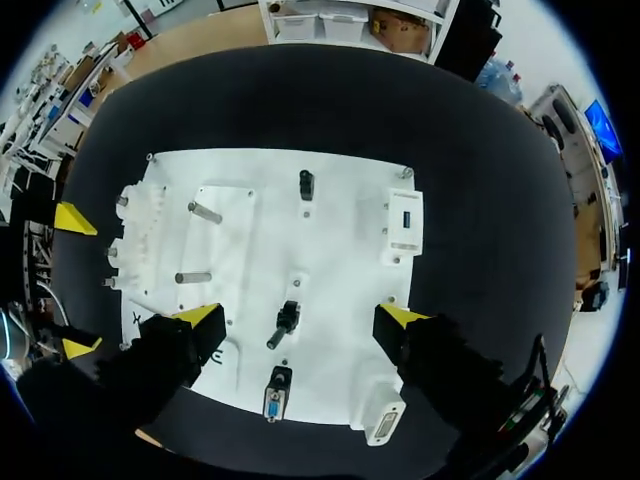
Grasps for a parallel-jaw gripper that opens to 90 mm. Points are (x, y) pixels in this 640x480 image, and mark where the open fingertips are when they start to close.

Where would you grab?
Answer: [[366, 225], [426, 233]]

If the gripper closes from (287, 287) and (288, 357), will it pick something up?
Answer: Yes

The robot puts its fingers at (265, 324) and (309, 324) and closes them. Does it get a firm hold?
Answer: Yes

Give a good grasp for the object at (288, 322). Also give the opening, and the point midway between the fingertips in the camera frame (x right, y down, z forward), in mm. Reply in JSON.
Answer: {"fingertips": [[262, 317], [312, 320]], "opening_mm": 32, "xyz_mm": [-14, 54, 127]}

